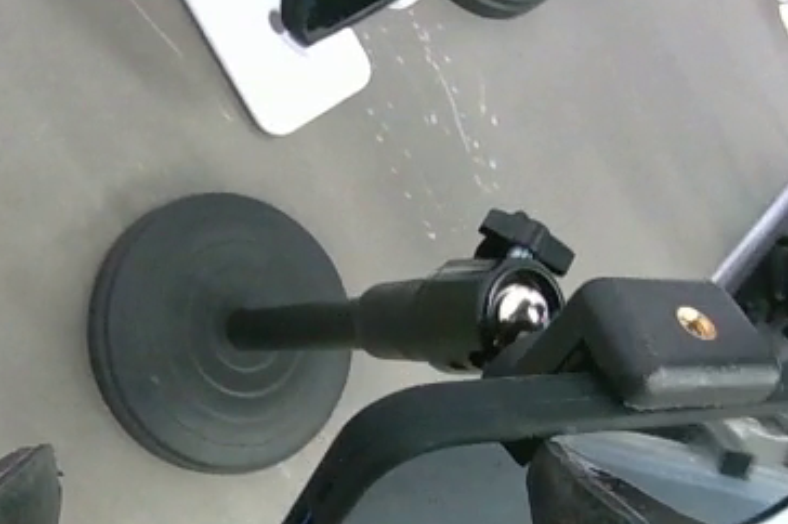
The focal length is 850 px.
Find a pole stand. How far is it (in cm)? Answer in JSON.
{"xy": [208, 405], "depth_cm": 32.8}
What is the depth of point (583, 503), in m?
0.12
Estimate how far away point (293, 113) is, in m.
0.36
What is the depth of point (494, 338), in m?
0.19
